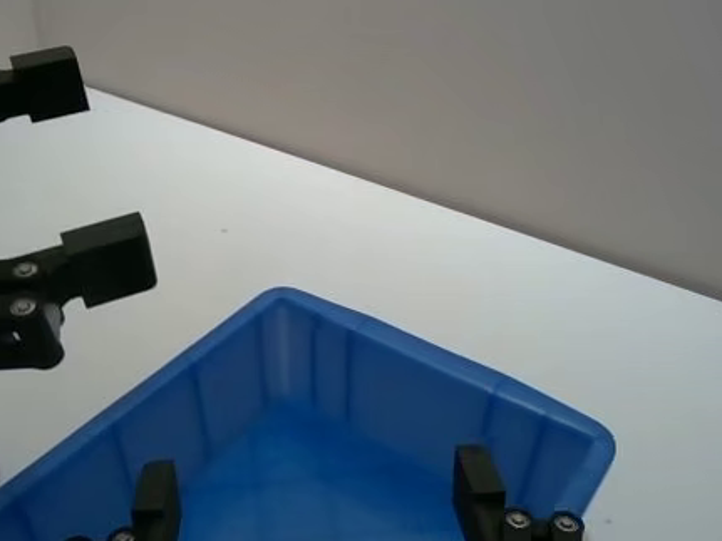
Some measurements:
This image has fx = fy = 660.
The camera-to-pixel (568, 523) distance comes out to 15.0 cm.
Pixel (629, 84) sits 44.6 cm from the camera.
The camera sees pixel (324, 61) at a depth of 56.1 cm.
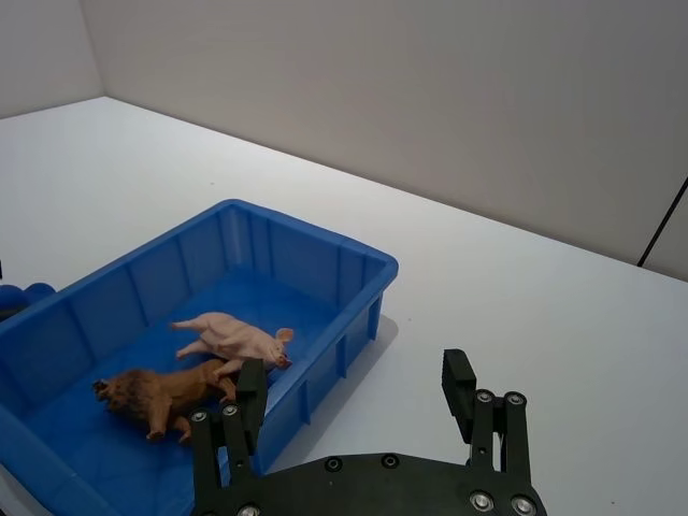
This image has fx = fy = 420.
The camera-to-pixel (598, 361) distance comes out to 34.2 cm.
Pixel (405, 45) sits 48.7 cm from the camera.
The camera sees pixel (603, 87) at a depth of 39.7 cm.
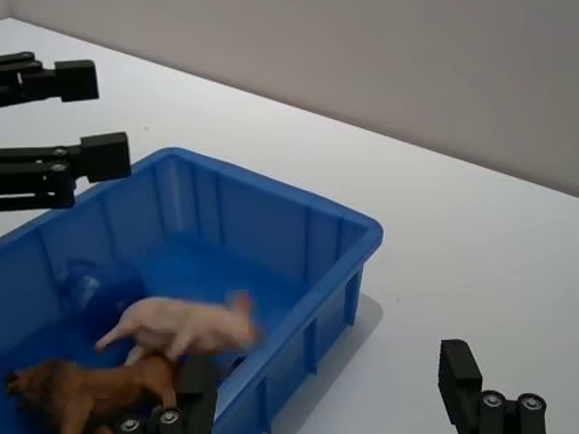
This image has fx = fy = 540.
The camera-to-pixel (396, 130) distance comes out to 56.4 cm.
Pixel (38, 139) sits 55.1 cm from the camera.
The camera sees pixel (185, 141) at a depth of 54.8 cm.
